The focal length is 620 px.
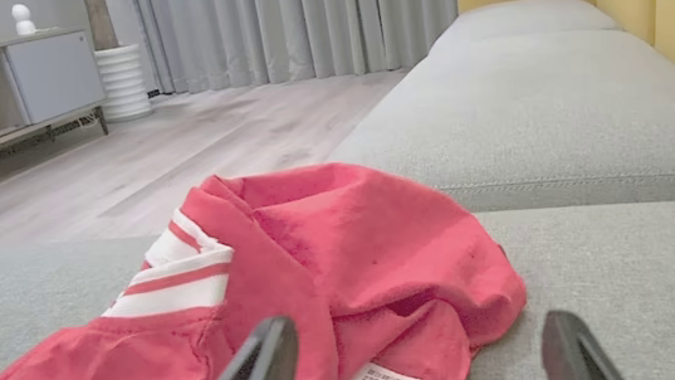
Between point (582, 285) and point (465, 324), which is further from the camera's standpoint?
point (582, 285)

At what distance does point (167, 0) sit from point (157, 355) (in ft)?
13.996

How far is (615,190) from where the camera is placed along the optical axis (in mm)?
629

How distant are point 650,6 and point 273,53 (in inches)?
111.68

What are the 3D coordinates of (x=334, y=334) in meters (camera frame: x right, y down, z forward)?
(-0.001, 0.059, 0.249)

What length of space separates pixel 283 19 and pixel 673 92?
3398 millimetres

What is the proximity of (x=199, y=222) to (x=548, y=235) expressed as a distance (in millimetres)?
253

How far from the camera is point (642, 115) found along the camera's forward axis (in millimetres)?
732

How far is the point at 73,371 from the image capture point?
217 mm

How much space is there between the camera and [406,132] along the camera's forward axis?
2.720 ft

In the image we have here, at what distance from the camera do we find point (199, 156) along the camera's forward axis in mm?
2550

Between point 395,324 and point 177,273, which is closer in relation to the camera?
point 177,273

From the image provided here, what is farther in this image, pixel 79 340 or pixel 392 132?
pixel 392 132

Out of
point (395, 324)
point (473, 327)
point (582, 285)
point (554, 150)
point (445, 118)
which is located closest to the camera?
point (395, 324)

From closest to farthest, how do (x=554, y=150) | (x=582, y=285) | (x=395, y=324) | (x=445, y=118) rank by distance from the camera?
(x=395, y=324) < (x=582, y=285) < (x=554, y=150) < (x=445, y=118)

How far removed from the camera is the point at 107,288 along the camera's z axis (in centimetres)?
44.9

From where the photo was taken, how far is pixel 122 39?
4.060m

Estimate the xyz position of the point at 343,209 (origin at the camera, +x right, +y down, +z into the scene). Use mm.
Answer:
(3, 9, 284)

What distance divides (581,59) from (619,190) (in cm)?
55.4

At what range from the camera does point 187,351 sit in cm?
19.9

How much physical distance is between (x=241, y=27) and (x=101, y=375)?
4070 millimetres

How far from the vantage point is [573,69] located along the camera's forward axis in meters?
1.021

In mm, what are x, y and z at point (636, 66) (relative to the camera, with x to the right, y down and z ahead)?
(503, -210, 1028)
